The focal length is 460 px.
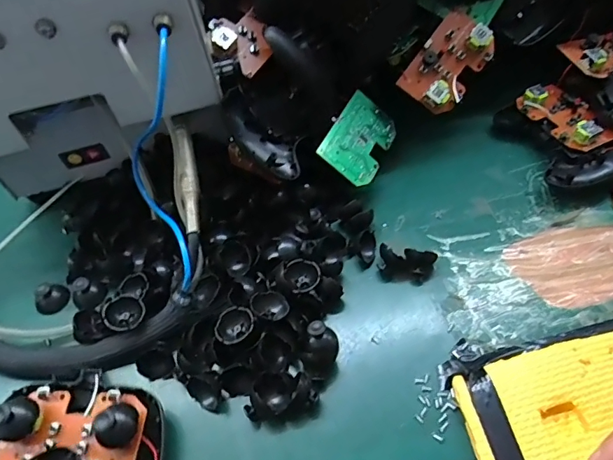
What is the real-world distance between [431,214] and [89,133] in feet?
1.036

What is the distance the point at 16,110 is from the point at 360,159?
269mm

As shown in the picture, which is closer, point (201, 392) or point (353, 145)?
point (201, 392)

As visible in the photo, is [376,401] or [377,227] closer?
[376,401]

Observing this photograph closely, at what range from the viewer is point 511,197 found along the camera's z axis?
411 millimetres

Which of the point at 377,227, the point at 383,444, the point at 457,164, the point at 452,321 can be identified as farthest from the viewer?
the point at 457,164

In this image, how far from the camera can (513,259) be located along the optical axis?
1.222 feet

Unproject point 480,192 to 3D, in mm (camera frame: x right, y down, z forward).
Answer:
(164, -35, 425)

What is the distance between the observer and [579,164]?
0.412 meters

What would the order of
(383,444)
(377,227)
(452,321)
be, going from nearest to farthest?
1. (383,444)
2. (452,321)
3. (377,227)

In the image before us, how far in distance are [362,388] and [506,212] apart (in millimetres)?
204

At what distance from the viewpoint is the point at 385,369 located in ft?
1.083

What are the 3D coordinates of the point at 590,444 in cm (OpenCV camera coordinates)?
(17.3, 13.1, 27.4)

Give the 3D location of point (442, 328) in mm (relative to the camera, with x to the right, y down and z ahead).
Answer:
(103, 74, 344)

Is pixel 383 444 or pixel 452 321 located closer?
pixel 383 444

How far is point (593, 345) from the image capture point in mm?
306

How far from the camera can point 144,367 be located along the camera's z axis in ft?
1.108

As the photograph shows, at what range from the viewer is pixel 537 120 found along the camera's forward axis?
0.447 m

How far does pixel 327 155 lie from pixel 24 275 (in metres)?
0.294

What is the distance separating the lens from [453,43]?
1.375 ft

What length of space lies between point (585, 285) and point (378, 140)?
0.211m

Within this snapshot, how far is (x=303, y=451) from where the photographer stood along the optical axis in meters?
0.302

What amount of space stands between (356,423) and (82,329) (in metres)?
0.214
